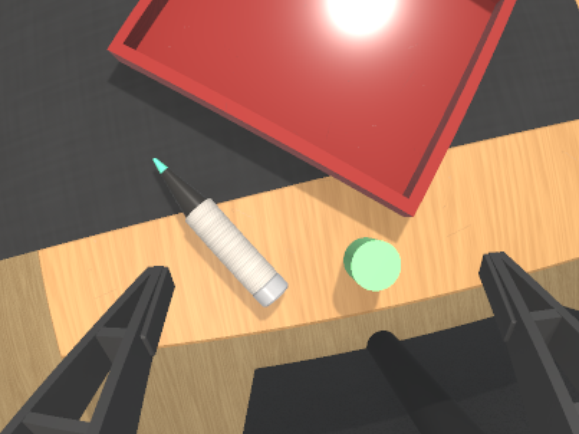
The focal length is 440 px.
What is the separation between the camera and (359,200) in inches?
9.31

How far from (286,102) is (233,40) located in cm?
4.7

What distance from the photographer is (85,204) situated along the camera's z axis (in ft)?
0.768

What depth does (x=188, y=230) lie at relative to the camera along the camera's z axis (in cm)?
23.6

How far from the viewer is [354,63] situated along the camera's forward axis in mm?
232

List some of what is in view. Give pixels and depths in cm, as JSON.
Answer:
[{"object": "tray", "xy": [323, 30], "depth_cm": 23.2}, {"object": "cylinder", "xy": [372, 263], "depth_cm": 20.8}, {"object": "marker", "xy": [226, 240], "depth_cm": 21.7}]

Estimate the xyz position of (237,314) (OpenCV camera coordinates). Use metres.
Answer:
(-0.028, 0.053, 0.236)

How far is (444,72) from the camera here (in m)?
0.233

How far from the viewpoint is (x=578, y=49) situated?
0.776 feet

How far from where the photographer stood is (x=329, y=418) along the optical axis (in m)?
0.795

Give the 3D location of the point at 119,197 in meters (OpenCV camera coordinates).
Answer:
(-0.095, -0.010, 0.234)

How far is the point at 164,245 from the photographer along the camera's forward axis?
236mm
